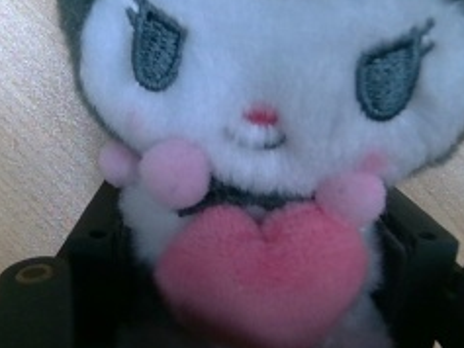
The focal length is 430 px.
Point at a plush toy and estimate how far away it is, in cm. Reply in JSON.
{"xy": [292, 73], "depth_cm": 5.6}
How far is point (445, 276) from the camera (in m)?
0.072
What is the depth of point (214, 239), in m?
0.067
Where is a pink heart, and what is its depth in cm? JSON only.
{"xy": [261, 282], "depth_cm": 6.4}
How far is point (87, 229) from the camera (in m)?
0.074
